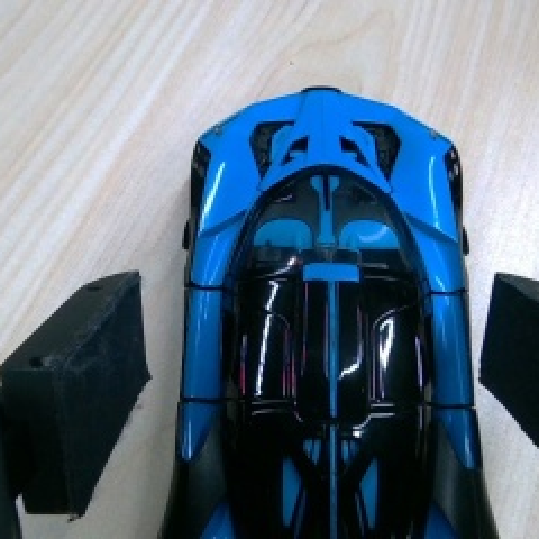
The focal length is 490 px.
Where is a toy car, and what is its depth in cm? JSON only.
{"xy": [329, 439], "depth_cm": 8.0}
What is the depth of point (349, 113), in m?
0.130
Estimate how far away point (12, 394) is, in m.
0.064
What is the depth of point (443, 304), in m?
0.096
